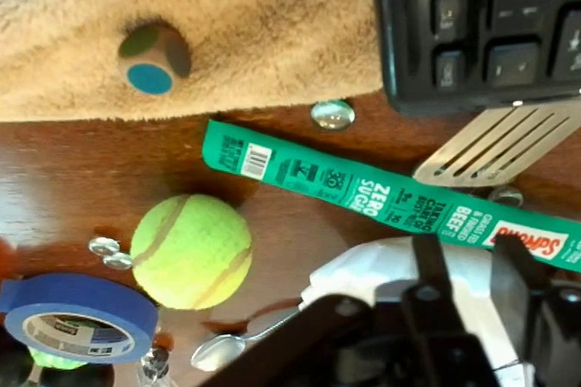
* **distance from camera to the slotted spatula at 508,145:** 24.2 cm
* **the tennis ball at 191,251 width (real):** 6.3 cm
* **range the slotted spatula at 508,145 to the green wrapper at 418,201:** 6.2 cm
